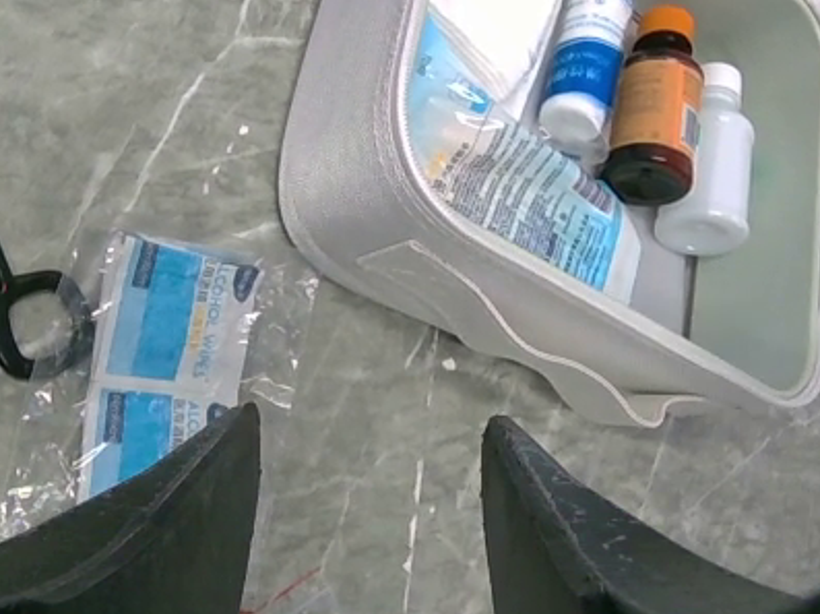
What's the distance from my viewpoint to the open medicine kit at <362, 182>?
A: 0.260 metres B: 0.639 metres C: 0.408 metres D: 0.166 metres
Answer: A
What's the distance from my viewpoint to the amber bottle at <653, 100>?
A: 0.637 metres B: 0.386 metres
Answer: B
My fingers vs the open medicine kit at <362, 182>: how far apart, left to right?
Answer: 0.008 metres left
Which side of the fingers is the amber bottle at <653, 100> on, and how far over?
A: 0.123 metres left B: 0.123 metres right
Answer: B
